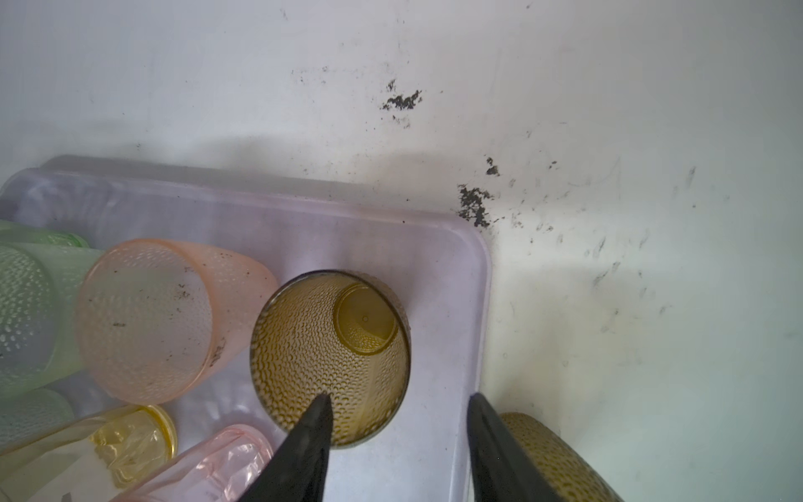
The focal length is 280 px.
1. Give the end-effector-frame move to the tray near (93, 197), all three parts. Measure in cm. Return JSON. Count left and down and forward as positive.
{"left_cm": 24.0, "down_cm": -1.9, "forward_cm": 15.6}
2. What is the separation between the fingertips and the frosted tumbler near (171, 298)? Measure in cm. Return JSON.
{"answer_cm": 17.2}
